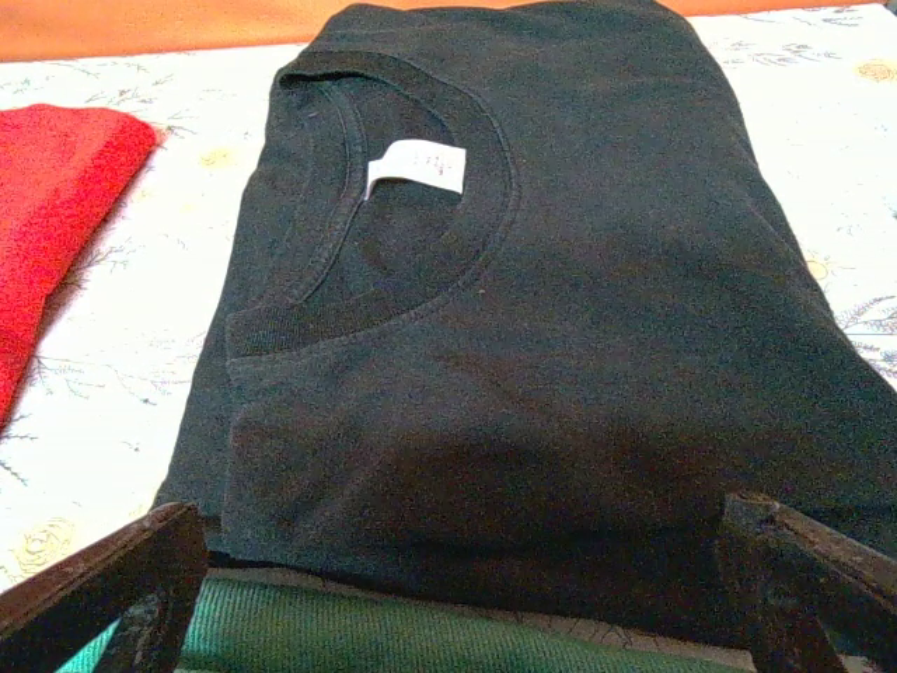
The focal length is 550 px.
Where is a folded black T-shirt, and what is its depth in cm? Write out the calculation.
Pixel: (533, 309)
Edges: (233, 249), (853, 347)
Apparent size = √((853 - 233)² + (347 - 249)²) = 628 px
True size ≈ 23.1 cm
Depth = focal length × true size / apparent size = 550 × 23.1 / 628 = 20.2 cm
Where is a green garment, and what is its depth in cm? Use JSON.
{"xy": [393, 638], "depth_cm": 13.1}
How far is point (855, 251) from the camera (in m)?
0.219
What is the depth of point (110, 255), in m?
0.249
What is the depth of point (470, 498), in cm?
15.4
